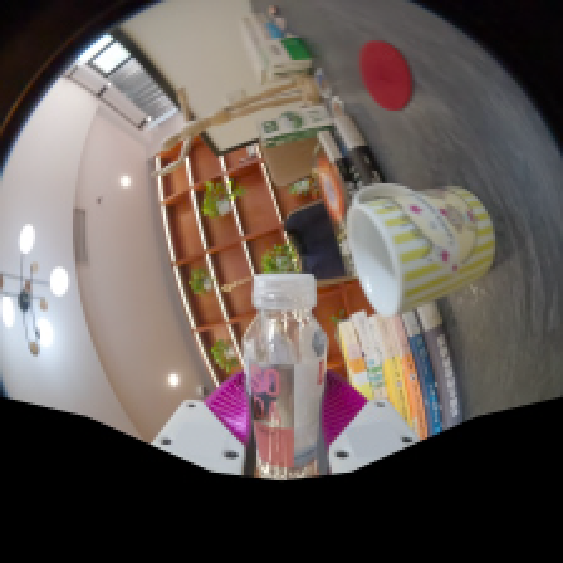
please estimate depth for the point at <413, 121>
129 mm.
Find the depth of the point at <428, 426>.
178 mm.
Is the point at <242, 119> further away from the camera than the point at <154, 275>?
No.
